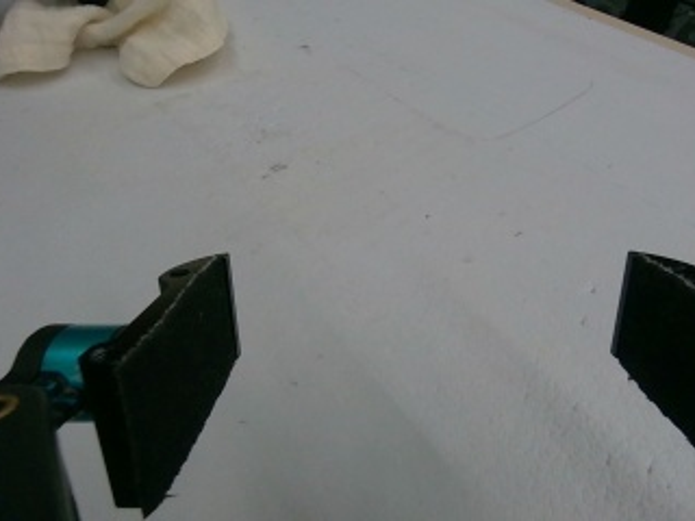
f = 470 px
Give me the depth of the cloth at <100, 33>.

321 mm.

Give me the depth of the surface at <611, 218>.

231 mm.

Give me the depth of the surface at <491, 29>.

384 mm.

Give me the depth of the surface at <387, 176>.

249 mm.

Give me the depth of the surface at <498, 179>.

249 mm.

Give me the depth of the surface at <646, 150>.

272 mm.

